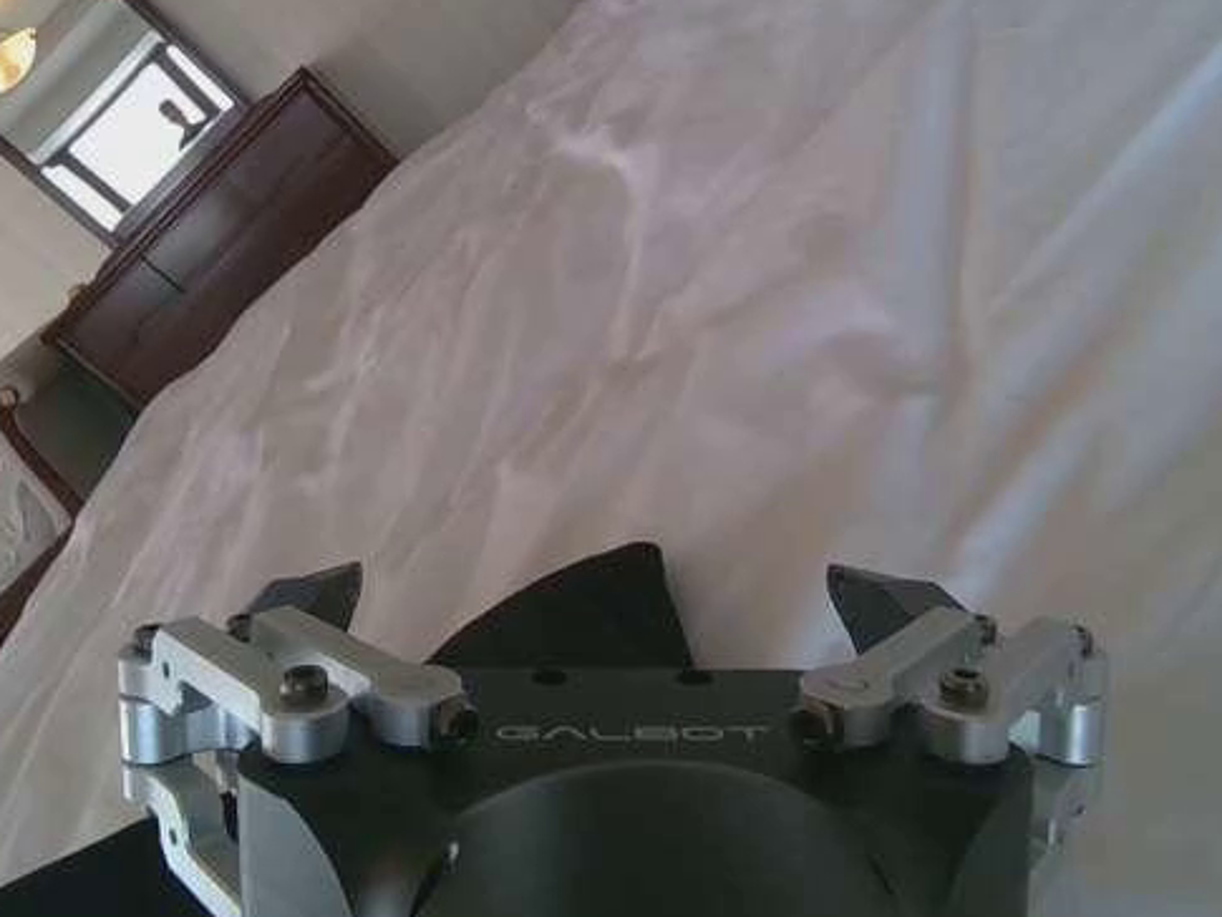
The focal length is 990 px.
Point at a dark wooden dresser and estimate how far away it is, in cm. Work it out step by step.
Position in the image: (301, 162)
Edge pixels: (91, 369), (349, 111)
Span in the image = √((349 − 91)² + (369 − 111)²) = 365 px
Actual span ≈ 113.5 cm
Depth = focal length × actual span ÷ span in the image = 990 × 113.5 ÷ 365 = 307.8 cm
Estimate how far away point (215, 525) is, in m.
0.767
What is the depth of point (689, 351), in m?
0.432
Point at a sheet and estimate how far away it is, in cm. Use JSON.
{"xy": [928, 250], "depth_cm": 35.3}
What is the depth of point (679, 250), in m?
0.527
